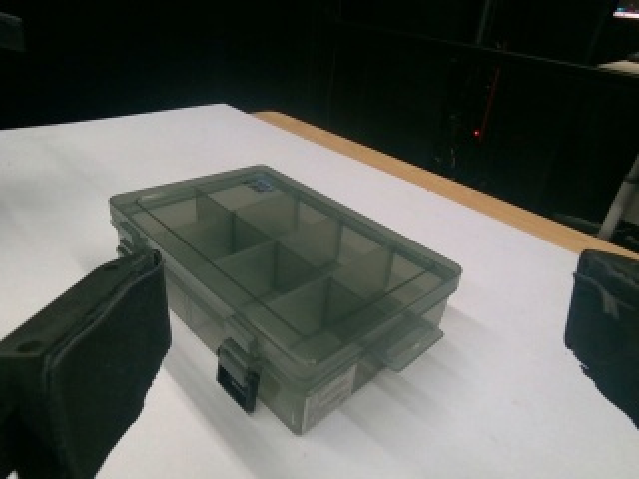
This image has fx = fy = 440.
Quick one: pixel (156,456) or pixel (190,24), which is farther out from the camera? Pixel (190,24).
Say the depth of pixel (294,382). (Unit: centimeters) 18.6 cm.
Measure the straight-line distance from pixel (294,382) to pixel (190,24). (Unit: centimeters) 91.3 cm.
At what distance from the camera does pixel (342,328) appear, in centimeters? 20.2 cm.
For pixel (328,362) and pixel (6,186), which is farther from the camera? Pixel (6,186).
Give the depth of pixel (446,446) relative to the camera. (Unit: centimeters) 21.1 cm.
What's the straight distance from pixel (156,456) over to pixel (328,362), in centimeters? 8.8 cm.
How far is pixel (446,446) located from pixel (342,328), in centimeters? 7.9 cm.
